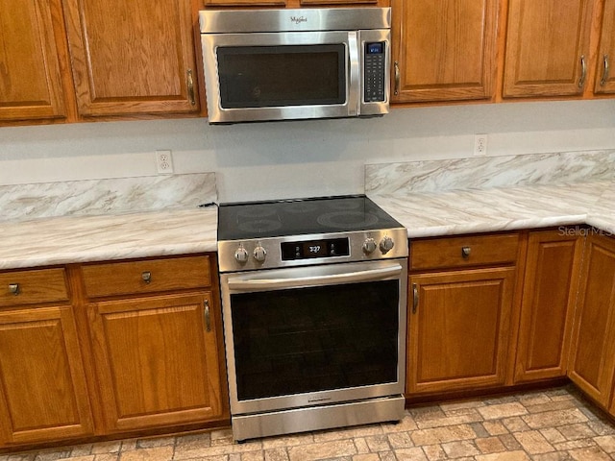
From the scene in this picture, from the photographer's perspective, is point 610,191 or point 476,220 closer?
point 476,220

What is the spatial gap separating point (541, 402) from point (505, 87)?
4.63 ft

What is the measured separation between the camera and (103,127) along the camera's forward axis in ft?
7.30

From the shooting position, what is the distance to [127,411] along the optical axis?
6.60 ft

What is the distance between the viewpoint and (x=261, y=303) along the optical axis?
1.90m

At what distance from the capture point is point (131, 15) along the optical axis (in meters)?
1.84

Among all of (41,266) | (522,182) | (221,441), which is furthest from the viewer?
(522,182)

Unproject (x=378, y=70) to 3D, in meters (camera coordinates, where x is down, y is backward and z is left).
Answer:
(-0.62, -1.94, -0.27)

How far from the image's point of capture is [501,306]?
2.11m

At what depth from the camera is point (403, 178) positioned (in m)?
2.48

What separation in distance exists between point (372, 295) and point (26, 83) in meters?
1.52

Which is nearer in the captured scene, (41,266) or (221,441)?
(41,266)

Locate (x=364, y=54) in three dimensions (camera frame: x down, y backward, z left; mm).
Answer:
(-671, -1916, -217)

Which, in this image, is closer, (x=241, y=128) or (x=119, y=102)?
(x=119, y=102)

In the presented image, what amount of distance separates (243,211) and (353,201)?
520mm

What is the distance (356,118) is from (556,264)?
3.58ft

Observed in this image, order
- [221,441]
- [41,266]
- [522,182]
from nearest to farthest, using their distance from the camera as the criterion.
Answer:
[41,266]
[221,441]
[522,182]

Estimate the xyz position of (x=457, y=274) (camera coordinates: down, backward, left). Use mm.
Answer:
(177, -2035, -607)

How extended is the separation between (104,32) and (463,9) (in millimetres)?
1387

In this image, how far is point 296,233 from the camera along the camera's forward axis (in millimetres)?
1889

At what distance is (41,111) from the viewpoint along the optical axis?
6.23 feet

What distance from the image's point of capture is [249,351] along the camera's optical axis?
1963mm

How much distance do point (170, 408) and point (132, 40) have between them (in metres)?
1.44
